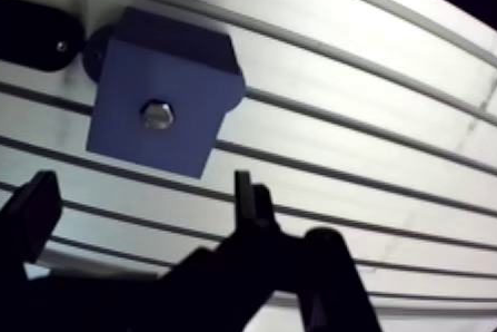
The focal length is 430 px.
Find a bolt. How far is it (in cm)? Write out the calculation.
Location: (158, 116)
Endpoints: (141, 114), (172, 114)
Apparent span = 172 - 141 = 31 px
Real span: about 1.8 cm
Depth = focal length * real span / apparent span = 430 * 1.8 / 31 = 25.0 cm
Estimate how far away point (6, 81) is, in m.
0.298
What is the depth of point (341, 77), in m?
0.313
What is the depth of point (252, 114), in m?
0.325
